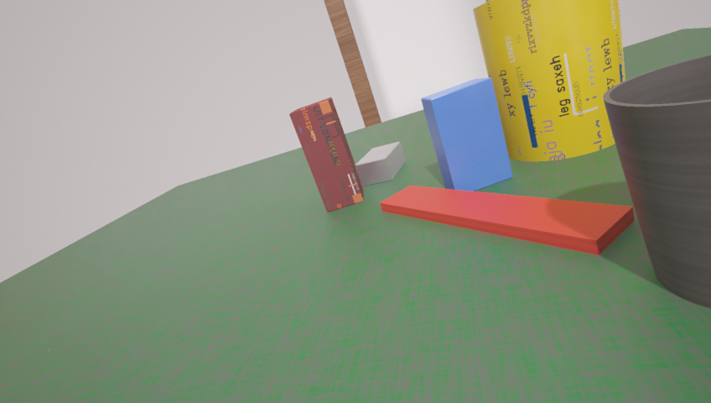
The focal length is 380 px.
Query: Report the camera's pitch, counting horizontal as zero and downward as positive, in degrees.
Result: Approx. 18 degrees.
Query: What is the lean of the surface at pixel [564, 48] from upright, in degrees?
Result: Approx. 1 degree.
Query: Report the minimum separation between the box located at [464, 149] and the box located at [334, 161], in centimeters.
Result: Approx. 7.8 cm.
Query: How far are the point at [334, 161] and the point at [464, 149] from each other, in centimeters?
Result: Approx. 11.8 cm.
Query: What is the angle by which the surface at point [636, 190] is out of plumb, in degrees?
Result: Approx. 8 degrees.
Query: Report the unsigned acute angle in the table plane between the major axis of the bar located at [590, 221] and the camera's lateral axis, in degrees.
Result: Approx. 56 degrees.
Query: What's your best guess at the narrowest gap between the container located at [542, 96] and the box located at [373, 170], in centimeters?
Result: Approx. 10.8 cm.
